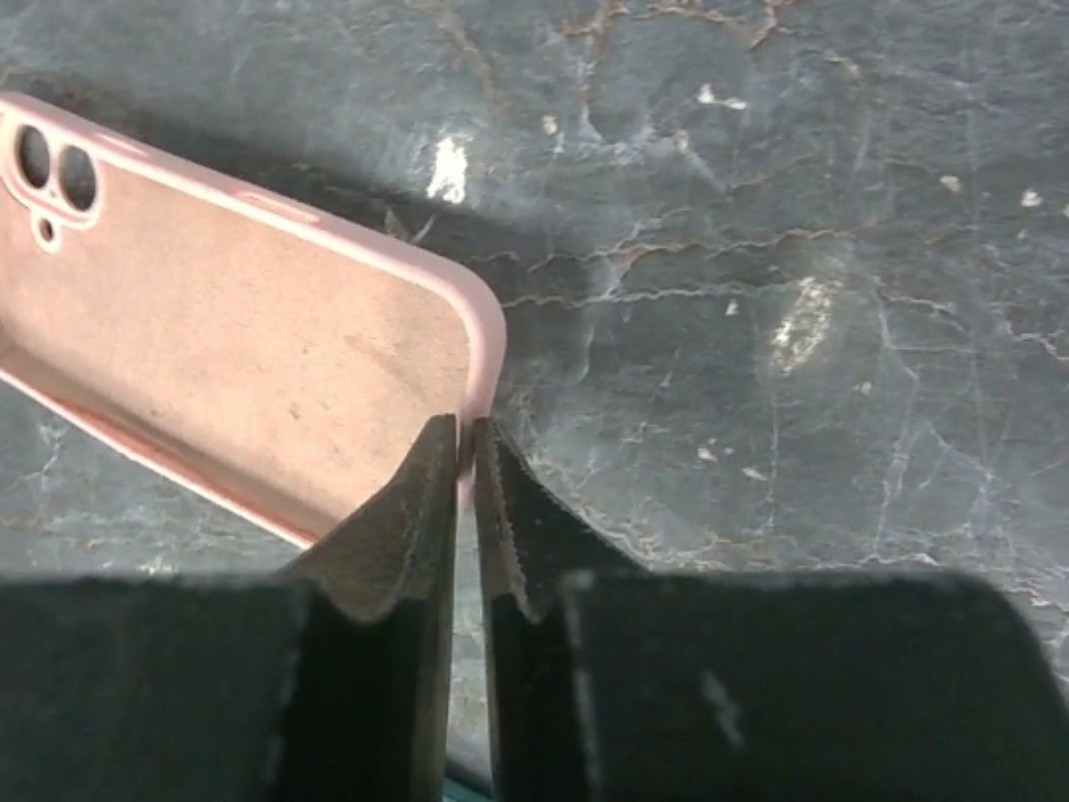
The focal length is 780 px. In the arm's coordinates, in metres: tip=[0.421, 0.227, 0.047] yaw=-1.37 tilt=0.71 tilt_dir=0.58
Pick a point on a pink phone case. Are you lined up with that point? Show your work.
Pink phone case: at (262, 346)
Spot straight below the gripper: (508, 390)
Gap right in the image ≈ -0.057 m
Gap up in the image ≈ 0.009 m
Image right, in the arm's axes = (cos(yaw), sin(yaw)) = (cos(-1.37), sin(-1.37)) = (0.199, -0.980)
Image up, in the arm's axes = (-sin(yaw), cos(yaw)) = (0.980, 0.199)
Move = gap right × image right + gap up × image up = -0.057 × (0.199, -0.980) + 0.009 × (0.980, 0.199) = (-0.003, 0.058) m
Target = tip + move = (0.421, 0.227) + (-0.003, 0.058) = (0.418, 0.285) m
Distance to move = √((-0.003)² + 0.058²) = 0.058 m
Lined up (within 0.02 m)? 0.058 ≥ 0.02, so no
